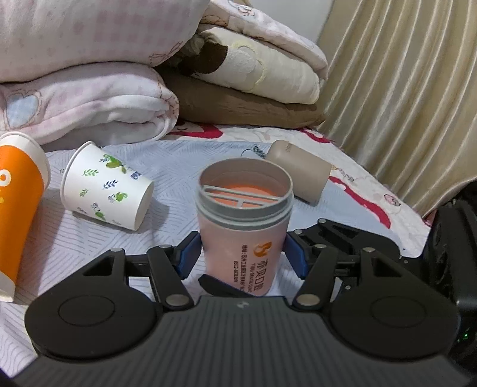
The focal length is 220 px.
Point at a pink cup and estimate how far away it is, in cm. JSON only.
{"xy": [249, 261], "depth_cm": 12.4}
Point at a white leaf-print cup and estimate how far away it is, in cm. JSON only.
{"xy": [100, 187], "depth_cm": 16.8}
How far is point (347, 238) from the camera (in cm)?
17.0
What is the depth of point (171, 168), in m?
0.321
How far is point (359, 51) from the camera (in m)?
0.985
